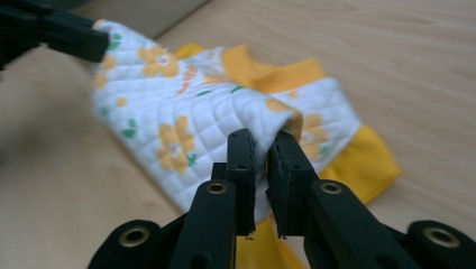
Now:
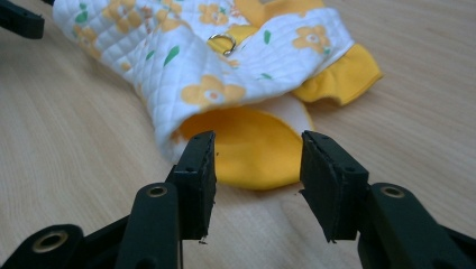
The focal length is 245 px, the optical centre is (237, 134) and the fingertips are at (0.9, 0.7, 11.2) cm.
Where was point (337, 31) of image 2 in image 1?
[337, 113]
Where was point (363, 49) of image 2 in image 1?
[372, 134]
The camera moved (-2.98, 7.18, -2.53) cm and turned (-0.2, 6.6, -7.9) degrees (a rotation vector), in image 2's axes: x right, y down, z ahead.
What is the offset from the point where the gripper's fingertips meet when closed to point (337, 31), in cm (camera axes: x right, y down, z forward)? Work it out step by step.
Same point in image 1: (337, 113)
Lens distortion: small
With the camera's turn undone = (337, 113) rotated by (0.2, -6.6, 7.9) degrees = (307, 124)
Parallax in y = 124 - 31 = 93 px
Pixels from centre = 124 - 134 = -10 px
Depth = (focal length * move down - pixels from centre * move ahead) / parallax = (245 * 7.18 - (-10) * (-2.53)) / 93 = (1759.1 - 25.3) / 93 = 1733.8 / 93 = 18.6 cm
Right of the camera = (x - centre x) * depth / focal length = (337 - 237) * 18.6 / 245 = 7.6 cm
Down from the camera = (y - centre y) * depth / focal length = (31 - 134) * 18.6 / 245 = -7.8 cm
From the fingertips = (right, down, depth) - fingertips = (7.6, -7.8, 18.6) - (0.9, 0.7, 11.2) = (6.7, -8.5, 7.4) cm
Between the fingers? no
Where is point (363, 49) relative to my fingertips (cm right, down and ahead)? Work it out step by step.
Same point in image 1: (372, 134)
Lens distortion: small
With the camera's turn undone = (372, 134) rotated by (0.2, -6.6, 7.9) degrees = (336, 149)
Parallax in y = 149 - 49 = 100 px
Pixels from centre = 149 - 134 = 15 px
Depth = (focal length * move down - pixels from centre * move ahead) / parallax = (245 * 7.18 - 15 * (-2.53)) / 100 = (1759.1 - (-37.95)) / 100 = 1797.05 / 100 = 18.0 cm
Right of the camera = (x - centre x) * depth / focal length = (363 - 237) * 18.0 / 245 = 9.3 cm
Down from the camera = (y - centre y) * depth / focal length = (49 - 134) * 18.0 / 245 = -6.2 cm
From the fingertips = (right, down, depth) - fingertips = (9.3, -6.2, 18.0) - (0.9, 0.7, 11.2) = (8.4, -6.9, 6.8) cm
Between the fingers? no
